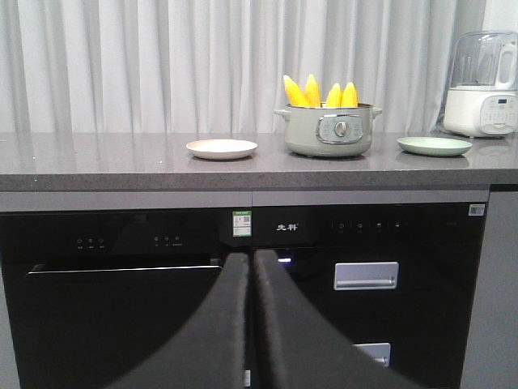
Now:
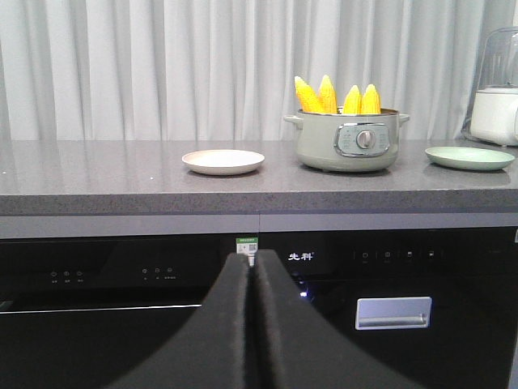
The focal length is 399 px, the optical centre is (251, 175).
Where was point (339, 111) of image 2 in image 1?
[322, 105]
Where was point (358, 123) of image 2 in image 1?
[336, 115]
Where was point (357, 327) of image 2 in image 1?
[335, 288]
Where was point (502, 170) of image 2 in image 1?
[461, 156]
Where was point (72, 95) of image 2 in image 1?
[86, 92]
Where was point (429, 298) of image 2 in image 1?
[396, 263]
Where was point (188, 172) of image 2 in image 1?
[192, 157]
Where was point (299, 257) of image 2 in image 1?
[286, 227]
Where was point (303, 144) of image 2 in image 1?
[290, 133]
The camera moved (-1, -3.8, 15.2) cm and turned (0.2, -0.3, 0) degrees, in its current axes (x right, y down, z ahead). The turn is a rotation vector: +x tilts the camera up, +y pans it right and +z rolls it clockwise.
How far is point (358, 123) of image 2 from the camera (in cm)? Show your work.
Match in image 1: (336, 115)
Lens distortion: small
With the camera's turn undone = (336, 115) rotated by (-0.2, 0.3, 0) degrees = (338, 116)
Parallax in x = 338 - 358 = -20 px
Pixels from centre = 338 - 251 = 87 px
Depth = (focal length * move right - pixels from centre * move ahead) / parallax = (399 * (-1) - 87 * 15.2) / (-20) = (-399 - 1322.4) / (-20) = -1721.4 / (-20) = 86.1 cm
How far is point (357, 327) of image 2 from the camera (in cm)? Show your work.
Match in image 1: (335, 288)
Lens distortion: small
With the camera's turn undone = (335, 288) rotated by (-0.2, 0.3, 0) degrees = (337, 290)
Parallax in y = 290 - 327 = -37 px
Pixels from centre = 290 - 175 = 115 px
Depth = (focal length * move down - pixels from centre * move ahead) / parallax = (399 * (-3.8) - 115 * 15.2) / (-37) = (-1516.2 - 1748) / (-37) = -3264.2 / (-37) = 88.2 cm
